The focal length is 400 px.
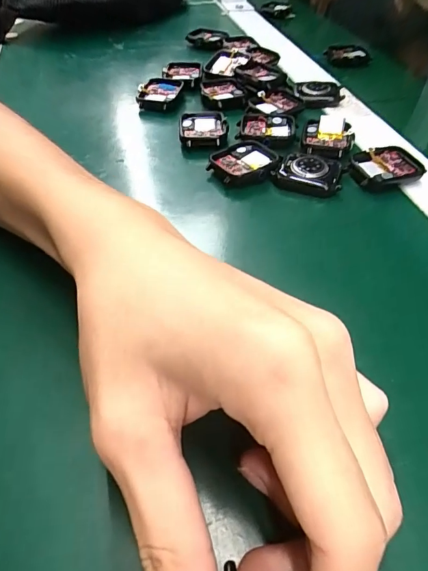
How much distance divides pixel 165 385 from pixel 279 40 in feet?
1.991

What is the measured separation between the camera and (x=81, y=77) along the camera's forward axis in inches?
16.48

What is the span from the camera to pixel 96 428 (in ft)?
0.385

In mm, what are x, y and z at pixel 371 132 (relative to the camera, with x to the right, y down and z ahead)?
(124, -120, 312)

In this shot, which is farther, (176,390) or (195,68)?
(195,68)

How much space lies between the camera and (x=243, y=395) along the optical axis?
10.0 cm

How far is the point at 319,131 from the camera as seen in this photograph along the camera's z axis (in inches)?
12.12

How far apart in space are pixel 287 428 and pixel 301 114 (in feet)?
0.987

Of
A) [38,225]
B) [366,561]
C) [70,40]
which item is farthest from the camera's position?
[70,40]

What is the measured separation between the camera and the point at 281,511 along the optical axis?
5.32 inches

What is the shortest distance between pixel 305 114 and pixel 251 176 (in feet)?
0.342

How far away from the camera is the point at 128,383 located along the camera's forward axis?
118mm

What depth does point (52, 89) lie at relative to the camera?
41.0 centimetres

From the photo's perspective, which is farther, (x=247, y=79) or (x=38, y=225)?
(x=247, y=79)

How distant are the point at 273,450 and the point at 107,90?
390 millimetres

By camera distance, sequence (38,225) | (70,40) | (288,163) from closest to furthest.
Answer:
(38,225), (288,163), (70,40)

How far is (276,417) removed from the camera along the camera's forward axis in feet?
0.319

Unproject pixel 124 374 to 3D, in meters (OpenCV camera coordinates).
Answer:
(-0.027, 0.027, 0.119)

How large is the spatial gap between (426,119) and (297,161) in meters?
0.723

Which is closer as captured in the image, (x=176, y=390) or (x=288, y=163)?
(x=176, y=390)

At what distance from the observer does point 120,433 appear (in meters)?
0.113

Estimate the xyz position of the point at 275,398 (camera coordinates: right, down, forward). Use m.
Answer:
(0.015, 0.027, 0.096)
